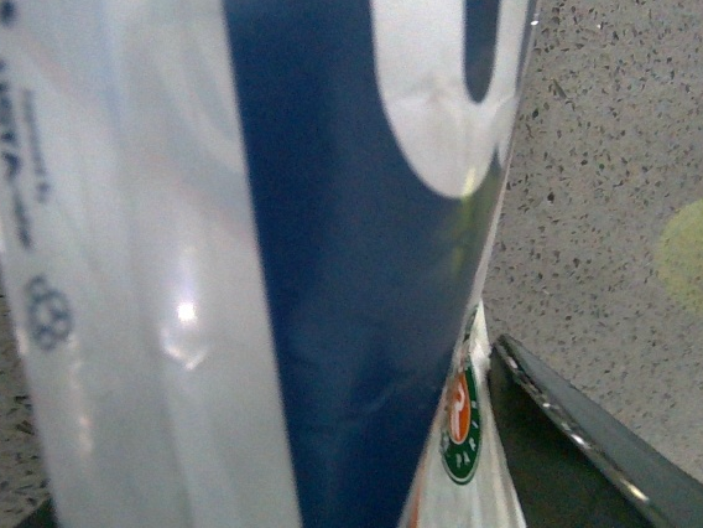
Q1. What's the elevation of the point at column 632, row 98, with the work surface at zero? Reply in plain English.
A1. Its height is 0.0 in.

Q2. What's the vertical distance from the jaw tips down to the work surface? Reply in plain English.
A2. I'd estimate 0.9 in.

